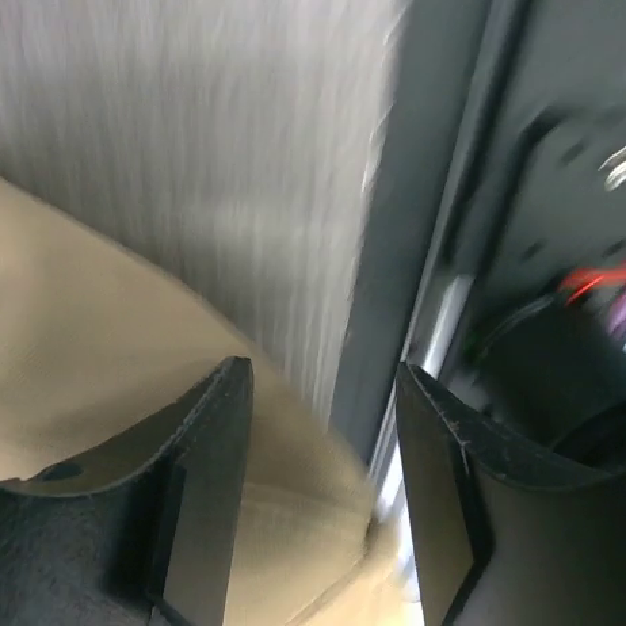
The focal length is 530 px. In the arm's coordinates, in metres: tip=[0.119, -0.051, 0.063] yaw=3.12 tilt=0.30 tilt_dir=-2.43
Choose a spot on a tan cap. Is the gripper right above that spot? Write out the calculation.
Tan cap: at (63, 329)
Spot straight below the gripper: (289, 261)
Error right in the picture ≈ -0.069 m
Error up in the picture ≈ 0.010 m, ignoring height (the point only appears below the landing spot because of the viewpoint)
Picture right, in the arm's axes = (cos(yaw), sin(yaw)) = (cos(3.12), sin(3.12)) = (-1.000, 0.022)
Picture up, in the arm's axes = (-sin(yaw), cos(yaw)) = (-0.022, -1.000)
Move = error right × picture right + error up × picture up = -0.069 × (-1.000, 0.022) + 0.010 × (-0.022, -1.000) = (0.069, -0.012) m
New position = tip + move = (0.119, -0.051) + (0.069, -0.012) = (0.188, -0.063) m
Distance to move = √(0.069² + (-0.012)²) = 0.070 m
Lined up (within 0.02 m)? 0.070 ≥ 0.02, so no
